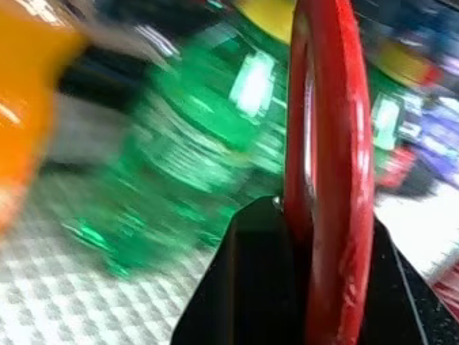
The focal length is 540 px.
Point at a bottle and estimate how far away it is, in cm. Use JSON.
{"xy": [208, 122], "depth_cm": 23.9}
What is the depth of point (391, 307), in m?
0.066
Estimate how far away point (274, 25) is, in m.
0.234
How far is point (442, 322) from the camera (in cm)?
6.6
